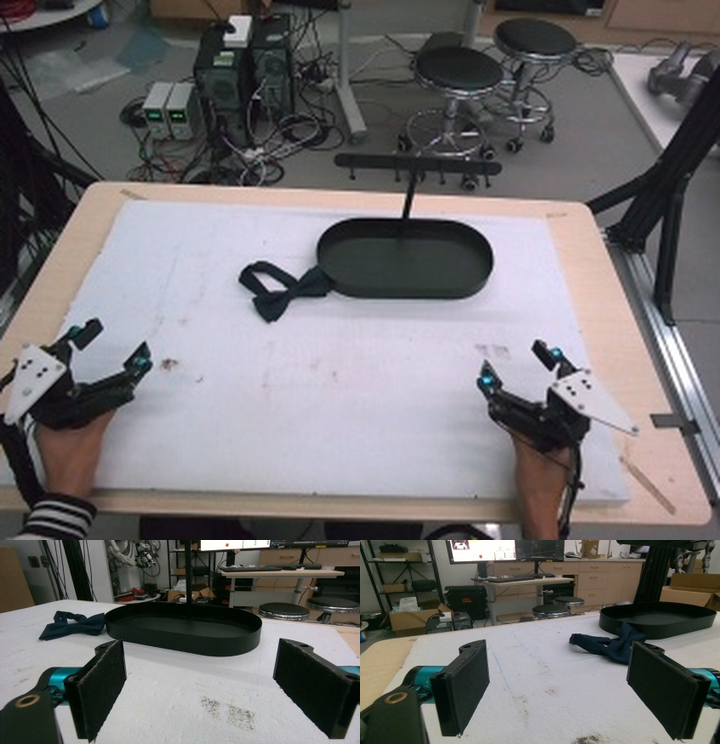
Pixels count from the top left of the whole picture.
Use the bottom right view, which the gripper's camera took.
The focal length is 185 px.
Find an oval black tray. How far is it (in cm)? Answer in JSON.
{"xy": [658, 618], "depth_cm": 48.2}
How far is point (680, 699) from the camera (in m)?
0.065
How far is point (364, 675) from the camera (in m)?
0.277
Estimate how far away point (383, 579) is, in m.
2.488
